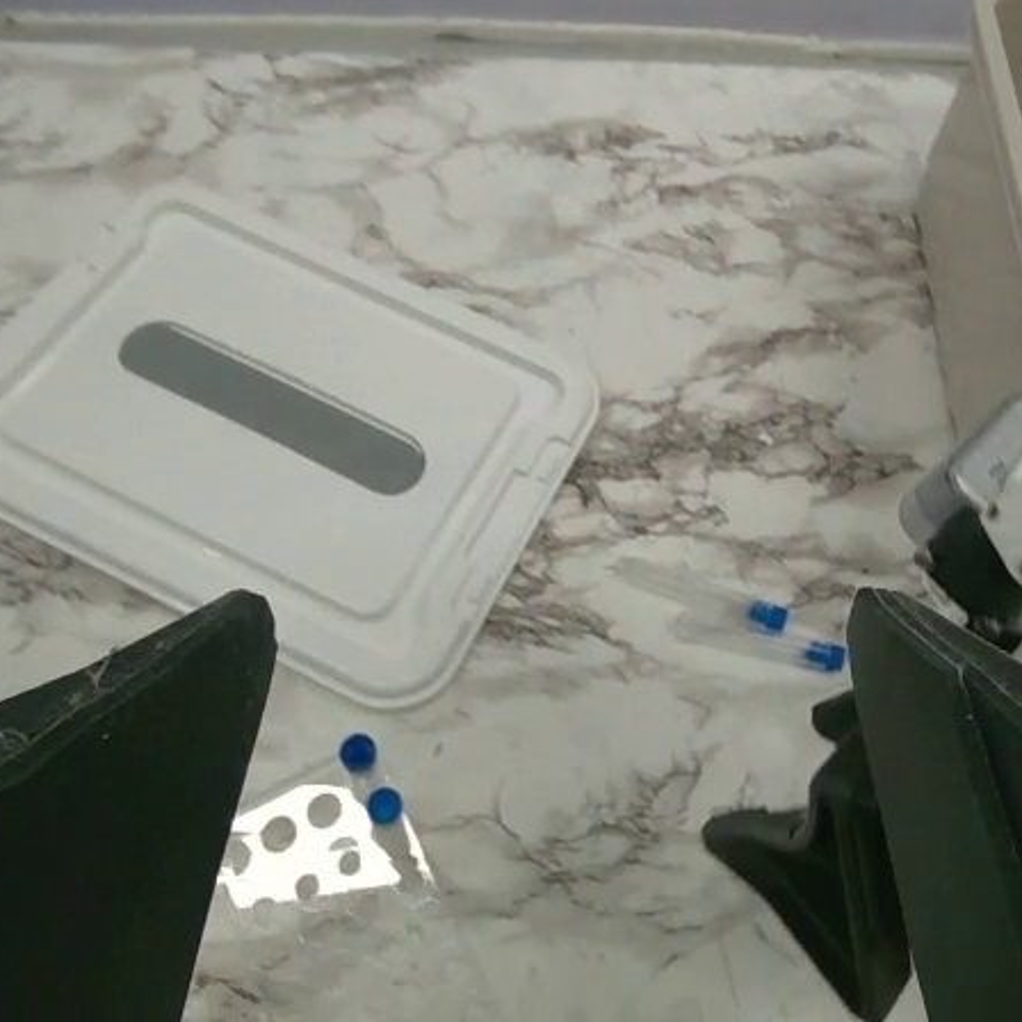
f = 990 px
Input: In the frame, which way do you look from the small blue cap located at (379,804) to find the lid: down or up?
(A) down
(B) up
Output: (B) up
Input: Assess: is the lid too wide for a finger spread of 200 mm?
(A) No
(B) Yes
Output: (B) Yes
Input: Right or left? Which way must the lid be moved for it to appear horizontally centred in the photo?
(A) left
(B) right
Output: (B) right
